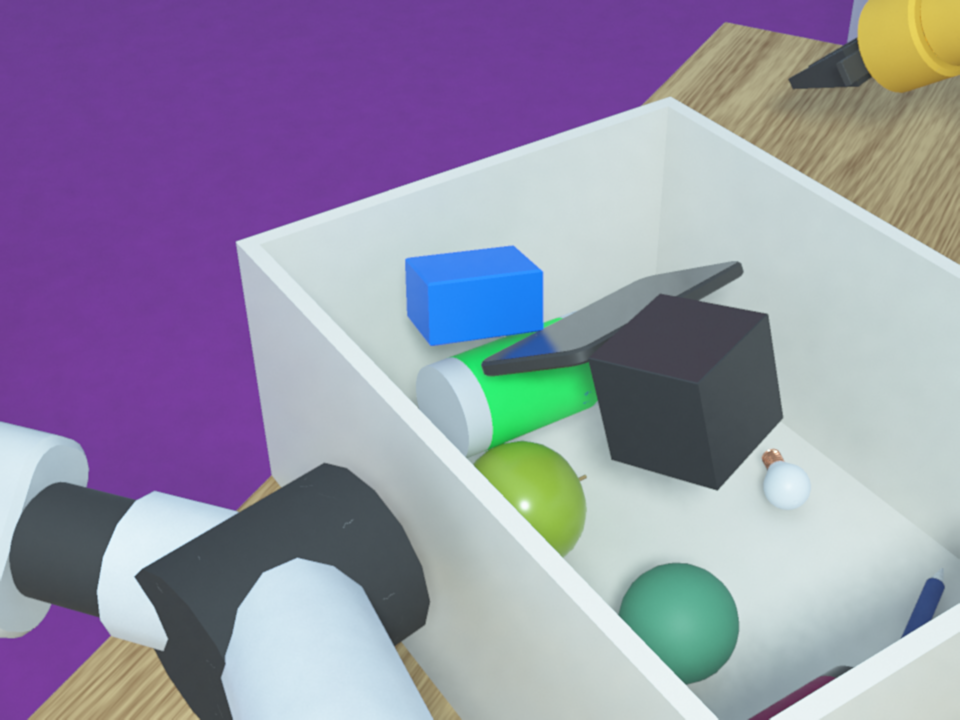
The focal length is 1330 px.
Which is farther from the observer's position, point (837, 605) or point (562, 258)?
point (562, 258)

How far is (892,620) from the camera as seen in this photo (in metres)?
0.71

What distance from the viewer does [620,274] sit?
0.89 meters

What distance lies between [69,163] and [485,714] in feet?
8.60

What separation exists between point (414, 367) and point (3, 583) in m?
0.31

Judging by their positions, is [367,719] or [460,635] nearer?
[367,719]

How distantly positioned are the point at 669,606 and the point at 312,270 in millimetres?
269

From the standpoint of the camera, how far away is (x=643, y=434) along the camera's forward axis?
645 millimetres

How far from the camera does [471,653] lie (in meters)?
0.63

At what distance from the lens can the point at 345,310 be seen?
771 millimetres

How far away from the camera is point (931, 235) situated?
102.2 centimetres

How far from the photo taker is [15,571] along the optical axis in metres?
0.58

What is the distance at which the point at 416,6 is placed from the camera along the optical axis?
367.8 cm

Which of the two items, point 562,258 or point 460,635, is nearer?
point 460,635

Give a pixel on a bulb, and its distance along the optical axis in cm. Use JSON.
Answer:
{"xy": [784, 482], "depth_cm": 76.7}

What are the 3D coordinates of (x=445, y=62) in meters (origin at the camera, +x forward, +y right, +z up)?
(3.392, -0.088, 0.759)

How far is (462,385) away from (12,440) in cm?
23.2

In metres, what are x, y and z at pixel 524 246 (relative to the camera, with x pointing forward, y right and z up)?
(0.826, 0.028, 0.070)
